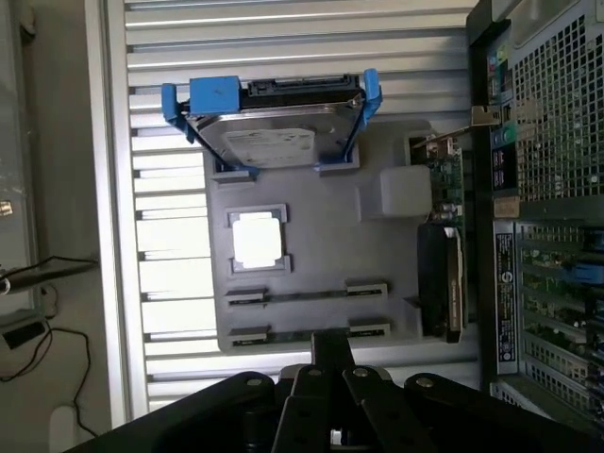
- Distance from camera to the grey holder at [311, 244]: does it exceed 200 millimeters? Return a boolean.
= true
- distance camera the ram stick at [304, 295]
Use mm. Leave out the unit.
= 349
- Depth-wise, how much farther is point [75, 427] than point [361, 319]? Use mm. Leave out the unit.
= 859
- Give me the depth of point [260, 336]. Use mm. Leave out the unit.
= 329
